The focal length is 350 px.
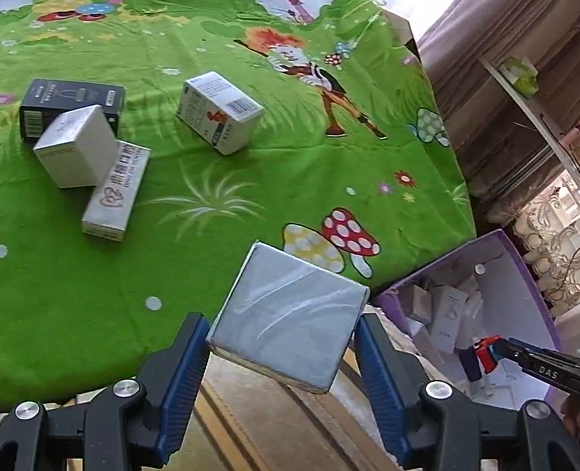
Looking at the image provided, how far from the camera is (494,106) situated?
1.425 meters

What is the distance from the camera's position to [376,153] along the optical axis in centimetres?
43.1

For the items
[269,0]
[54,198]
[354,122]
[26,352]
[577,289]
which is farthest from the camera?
[577,289]

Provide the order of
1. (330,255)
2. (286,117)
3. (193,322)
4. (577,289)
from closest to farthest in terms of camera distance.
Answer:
1. (193,322)
2. (330,255)
3. (286,117)
4. (577,289)

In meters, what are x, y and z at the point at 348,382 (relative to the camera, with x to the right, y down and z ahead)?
(0.032, 0.079, 0.177)

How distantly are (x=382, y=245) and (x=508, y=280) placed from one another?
29.7 cm

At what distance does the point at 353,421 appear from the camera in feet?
0.509

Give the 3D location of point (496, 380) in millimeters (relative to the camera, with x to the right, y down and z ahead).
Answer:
(304, 213, 426)

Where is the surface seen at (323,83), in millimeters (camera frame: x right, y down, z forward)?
(49, -218, 475)

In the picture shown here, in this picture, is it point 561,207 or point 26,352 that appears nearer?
point 26,352

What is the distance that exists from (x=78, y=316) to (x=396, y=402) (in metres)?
0.191

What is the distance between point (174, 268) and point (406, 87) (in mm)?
446

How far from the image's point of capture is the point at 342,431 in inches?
5.87

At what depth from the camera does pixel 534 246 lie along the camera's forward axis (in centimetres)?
154.2

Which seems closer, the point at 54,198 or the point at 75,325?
the point at 75,325

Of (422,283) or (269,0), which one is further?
(269,0)

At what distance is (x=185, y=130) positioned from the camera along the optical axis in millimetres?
306

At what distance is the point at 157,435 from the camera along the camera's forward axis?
0.064m

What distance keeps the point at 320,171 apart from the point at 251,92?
12.6 cm

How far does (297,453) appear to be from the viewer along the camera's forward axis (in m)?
0.135

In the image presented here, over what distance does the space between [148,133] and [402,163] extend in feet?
1.050

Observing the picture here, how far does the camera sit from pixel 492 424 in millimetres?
64

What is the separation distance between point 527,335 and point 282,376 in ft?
1.755
